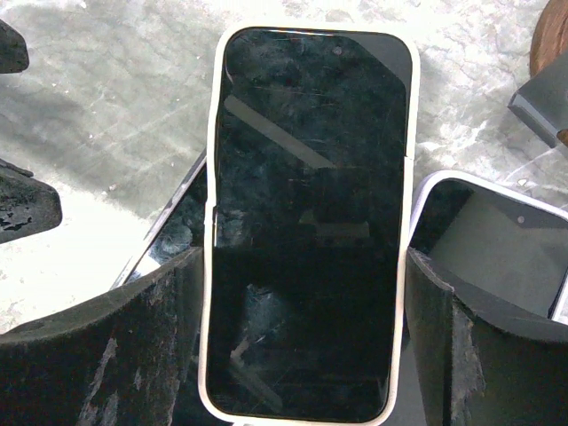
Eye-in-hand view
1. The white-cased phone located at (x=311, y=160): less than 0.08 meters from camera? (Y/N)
N
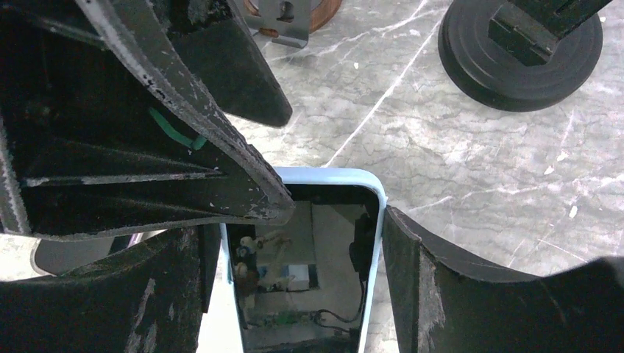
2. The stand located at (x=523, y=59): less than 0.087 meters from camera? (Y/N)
N
